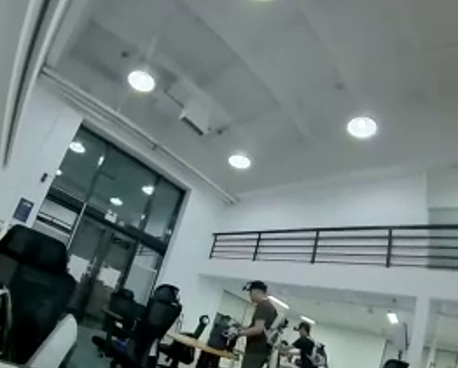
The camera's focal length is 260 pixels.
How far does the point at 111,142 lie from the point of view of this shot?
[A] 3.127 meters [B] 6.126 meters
[B]
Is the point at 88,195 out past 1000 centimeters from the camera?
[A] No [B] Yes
[A]
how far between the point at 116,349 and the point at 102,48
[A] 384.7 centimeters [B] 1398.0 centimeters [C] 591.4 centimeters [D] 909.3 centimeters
[C]
